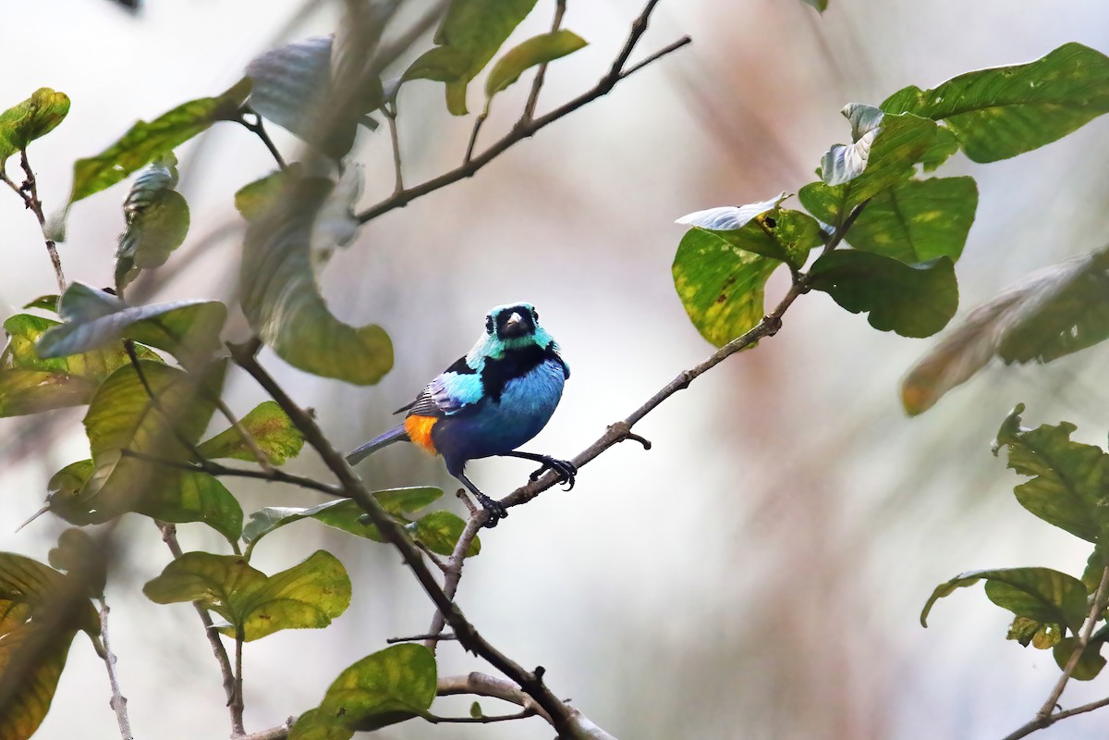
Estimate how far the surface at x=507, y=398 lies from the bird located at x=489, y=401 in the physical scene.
I get 0.9 centimetres.

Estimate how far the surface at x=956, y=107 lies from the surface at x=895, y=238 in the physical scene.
I get 4.0 centimetres.

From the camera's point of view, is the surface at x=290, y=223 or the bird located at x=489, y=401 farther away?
The bird located at x=489, y=401, by depth.

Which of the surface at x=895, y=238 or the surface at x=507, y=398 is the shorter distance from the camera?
The surface at x=895, y=238 is closer.

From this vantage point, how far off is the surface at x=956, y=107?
Estimated at 41.4 centimetres.

